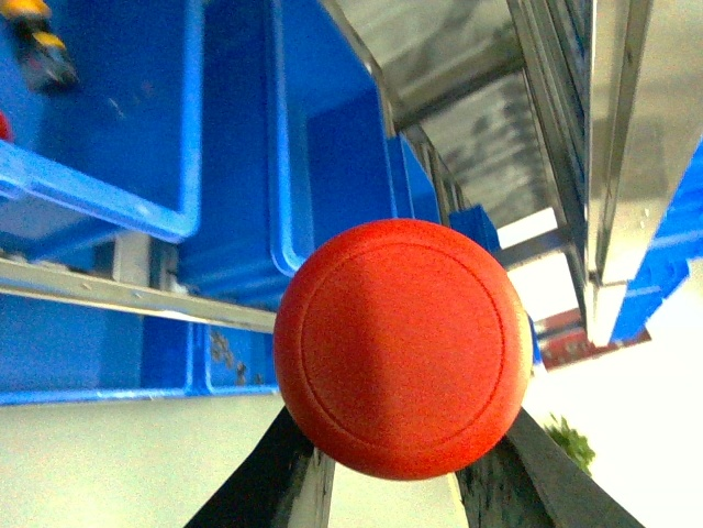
the point at (x=303, y=287) or the point at (x=59, y=193) farther away: The point at (x=59, y=193)
larger camera distance the point at (x=343, y=46) or the point at (x=532, y=428): The point at (x=343, y=46)
the red button at pixel (x=401, y=347) z-depth: 2.5 inches
further back: the point at (x=638, y=131) or the point at (x=472, y=496): The point at (x=638, y=131)
depth of the point at (x=235, y=257): 17.5 inches
